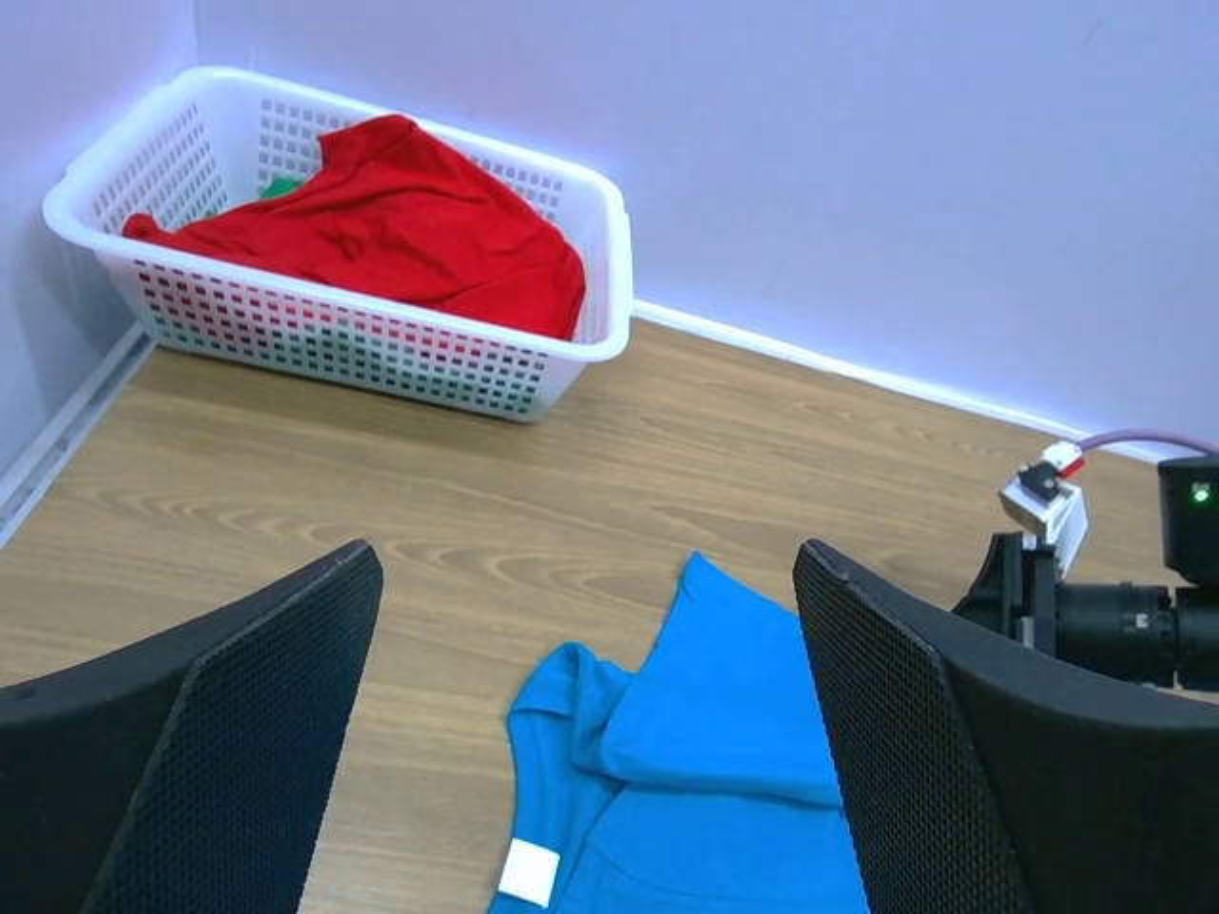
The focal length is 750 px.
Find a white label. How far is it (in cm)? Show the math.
Pixel: (530, 867)
Endpoints: (505, 867), (555, 881)
Size in pixels = sqrt((555 - 505)^2 + (881 - 867)^2) = 52 px
True size: about 2.4 cm
Depth = focal length * true size / size in pixels = 750 * 2.4 / 52 = 34.6 cm
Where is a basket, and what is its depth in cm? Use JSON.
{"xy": [200, 147], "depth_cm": 56.3}
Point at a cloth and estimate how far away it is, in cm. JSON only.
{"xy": [400, 219], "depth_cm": 57.6}
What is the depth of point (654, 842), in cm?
37.6
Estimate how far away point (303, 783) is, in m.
0.114
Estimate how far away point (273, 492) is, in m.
0.455
